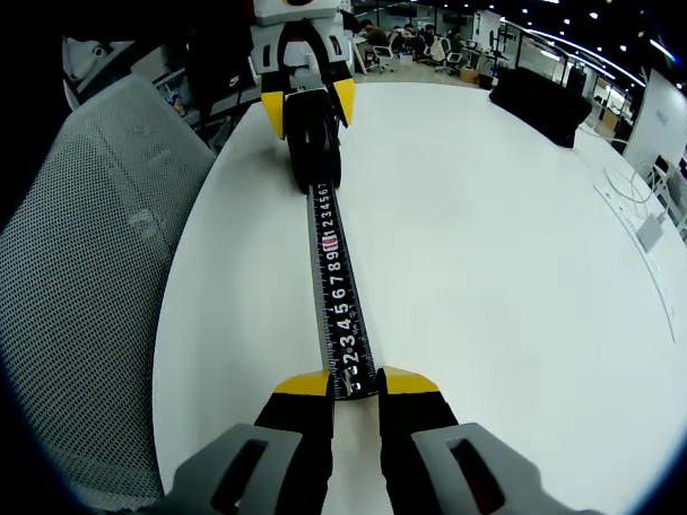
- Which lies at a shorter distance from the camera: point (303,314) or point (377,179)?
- Point (303,314).
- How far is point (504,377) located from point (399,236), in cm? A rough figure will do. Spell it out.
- Thirteen centimetres.
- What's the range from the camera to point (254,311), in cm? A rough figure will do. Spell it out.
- Fifteen centimetres.
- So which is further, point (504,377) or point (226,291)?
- Point (226,291).
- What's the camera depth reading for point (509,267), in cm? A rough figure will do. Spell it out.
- Fifteen centimetres.
